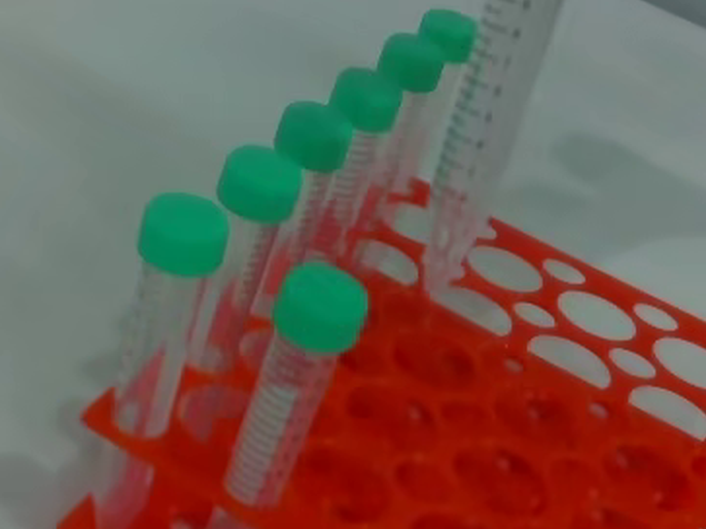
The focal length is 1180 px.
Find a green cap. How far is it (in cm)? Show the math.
Pixel: (323, 300)
Endpoints: (304, 349), (337, 268)
Apparent size = √((337 - 304)² + (349 - 268)²) = 87 px
Real size ≈ 2.1 cm
Depth = focal length · real size / apparent size = 1180 · 2.1 / 87 = 28.5 cm
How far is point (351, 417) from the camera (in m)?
0.345
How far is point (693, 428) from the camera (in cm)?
46.6
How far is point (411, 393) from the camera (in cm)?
35.6
